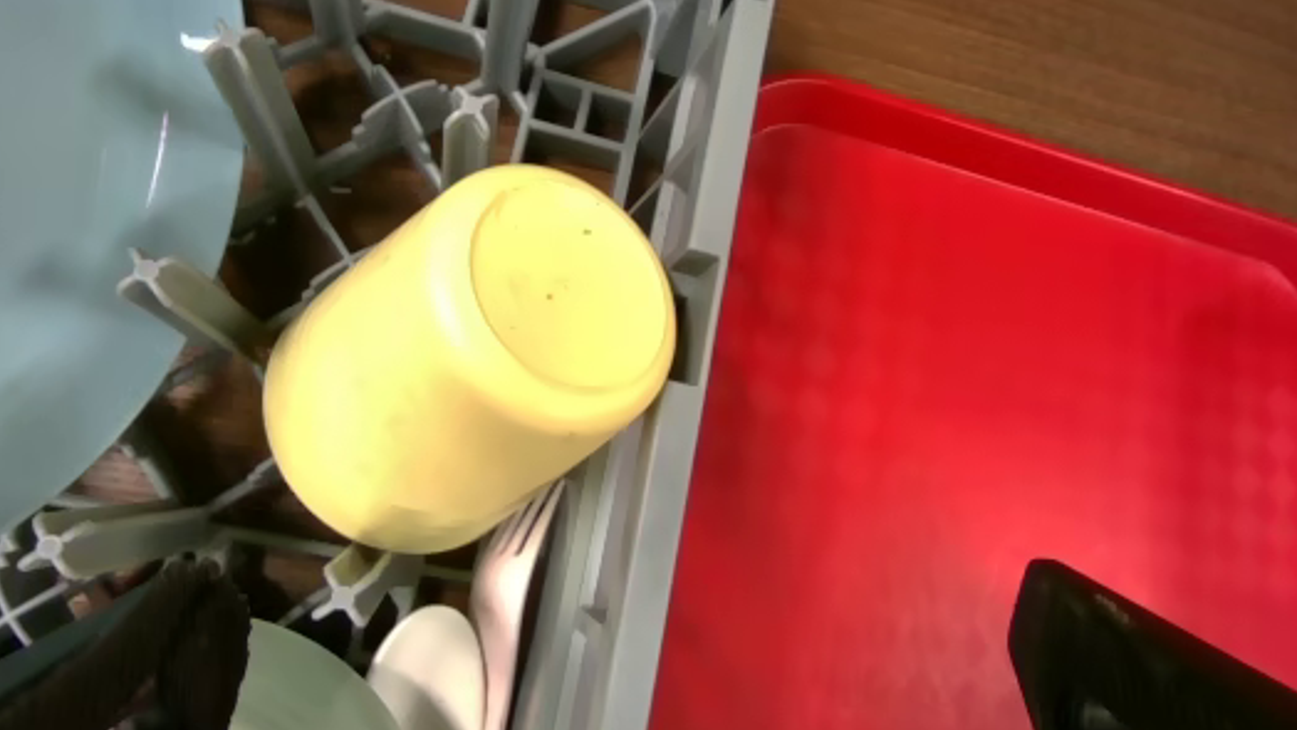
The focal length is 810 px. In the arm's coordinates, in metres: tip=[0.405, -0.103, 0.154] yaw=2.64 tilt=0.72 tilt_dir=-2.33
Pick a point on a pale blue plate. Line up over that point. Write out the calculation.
Pale blue plate: pixel (38, 134)
Spot straight below the gripper: (531, 556)
Offset right in the image ≈ -0.118 m
Offset up in the image ≈ 0.093 m
Image right, in the arm's axes = (cos(yaw), sin(yaw)) = (cos(2.64), sin(2.64)) = (-0.877, 0.481)
Image up, in the arm's axes = (-sin(yaw), cos(yaw)) = (-0.481, -0.877)
Move = offset right × image right + offset up × image up = -0.118 × (-0.877, 0.481) + 0.093 × (-0.481, -0.877) = (0.059, -0.138) m
Goal = tip + move = (0.405, -0.103) + (0.059, -0.138) = (0.464, -0.241) m
Length of the move = √(0.059² + (-0.138)²) = 0.150 m
Lined up before moving (within 0.02 m)? 0.150 ≥ 0.02, so no
